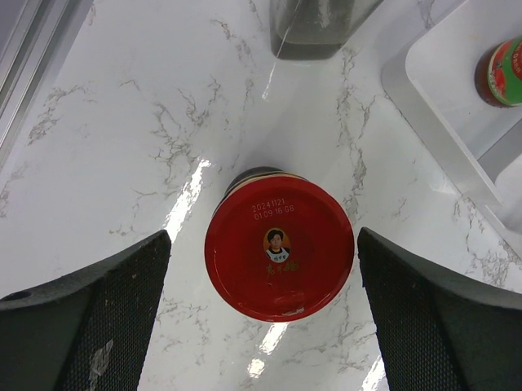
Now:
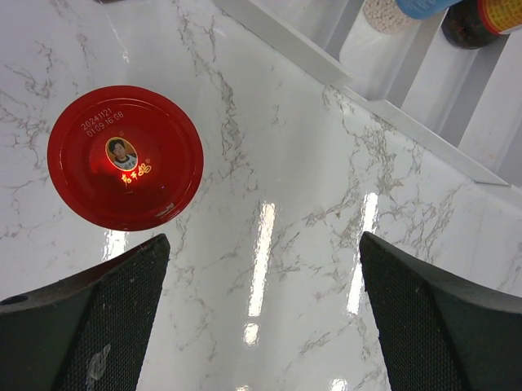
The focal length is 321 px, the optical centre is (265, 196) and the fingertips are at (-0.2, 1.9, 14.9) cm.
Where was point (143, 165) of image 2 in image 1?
[291, 262]
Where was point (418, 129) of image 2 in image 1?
out of view
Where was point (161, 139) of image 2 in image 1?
[318, 243]
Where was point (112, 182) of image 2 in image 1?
[257, 269]
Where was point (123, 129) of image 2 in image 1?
[288, 223]
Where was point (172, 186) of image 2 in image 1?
[309, 292]
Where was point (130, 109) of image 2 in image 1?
[302, 206]
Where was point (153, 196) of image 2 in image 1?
[288, 295]
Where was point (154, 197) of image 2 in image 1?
[289, 296]
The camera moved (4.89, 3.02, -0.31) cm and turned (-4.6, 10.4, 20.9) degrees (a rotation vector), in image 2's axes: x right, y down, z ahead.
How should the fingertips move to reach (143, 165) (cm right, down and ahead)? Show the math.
In image 1: (291, 262)
Lens distortion: small
Without the rotation = (291, 262) rotated by (4.6, -10.4, -20.9) degrees = (251, 233)
Parallax in x = 251 - 143 = 108 px
Pixels from centre = 251 - 265 = -14 px
Depth = (focal length * move right - pixels from centre * move ahead) / parallax = (321 * 4.89 - (-14) * (-0.31)) / 108 = (1569.69 - 4.34) / 108 = 1565.35 / 108 = 14.5 cm
Right of the camera = (x - centre x) * depth / focal length = (143 - 265) * 14.5 / 321 = -5.5 cm
Down from the camera = (y - centre y) * depth / focal length = (165 - 196) * 14.5 / 321 = -1.4 cm
Offset = (right, down, depth) - fingertips = (-5.5, -1.4, 14.5) - (-0.2, 1.9, 14.9) = (-5.3, -3.3, -0.4) cm
If I closed now, would that point be between the fingertips? no
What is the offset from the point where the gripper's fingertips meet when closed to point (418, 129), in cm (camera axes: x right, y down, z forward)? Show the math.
In image 1: out of view, so can't triangulate
Depth by eye: about 31.1 cm
Right of the camera = (x - centre x) * depth / focal length = (418 - 265) * 31.1 / 321 = 14.8 cm
Down from the camera = (y - centre y) * depth / focal length = (129 - 196) * 31.1 / 321 = -6.5 cm
Offset = (right, down, depth) - fingertips = (14.8, -6.5, 31.1) - (-0.2, 1.9, 14.9) = (15.0, -8.4, 16.2) cm
If I closed now, would that point be between the fingertips? no
